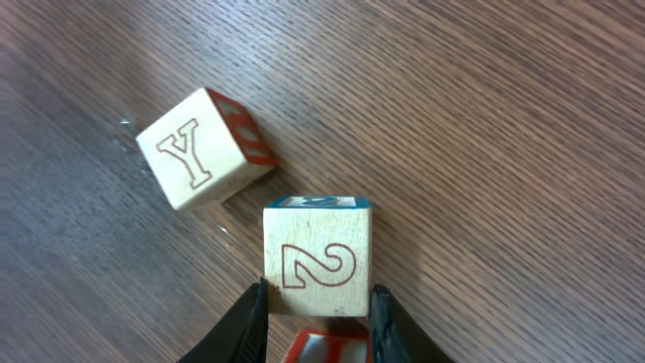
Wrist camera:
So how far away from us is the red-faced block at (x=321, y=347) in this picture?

4.7 inches.

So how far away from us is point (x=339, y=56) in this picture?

4.9 inches.

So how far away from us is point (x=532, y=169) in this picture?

4.4 inches.

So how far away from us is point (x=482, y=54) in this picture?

4.5 inches.

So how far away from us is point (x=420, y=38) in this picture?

4.6 inches.

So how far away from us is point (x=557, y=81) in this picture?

4.3 inches.

